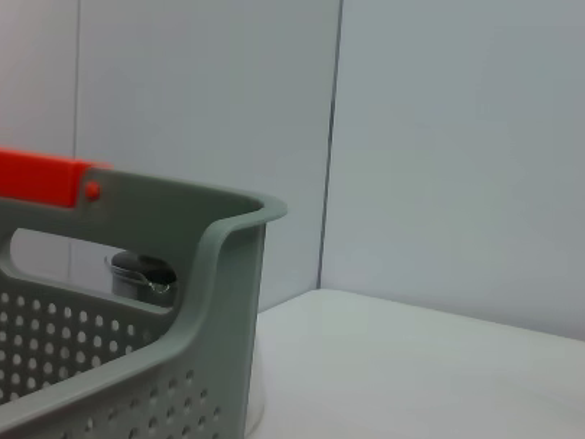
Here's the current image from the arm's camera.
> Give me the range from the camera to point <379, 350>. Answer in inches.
Looks like 30.6 inches.
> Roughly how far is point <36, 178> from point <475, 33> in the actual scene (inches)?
Straight line: 21.4 inches.
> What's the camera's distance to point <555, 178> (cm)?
It's roughly 84.6 centimeters from the lens.
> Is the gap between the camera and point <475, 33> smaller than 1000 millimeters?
yes
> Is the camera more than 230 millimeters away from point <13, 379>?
yes
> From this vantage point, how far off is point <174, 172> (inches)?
Roughly 27.6 inches.
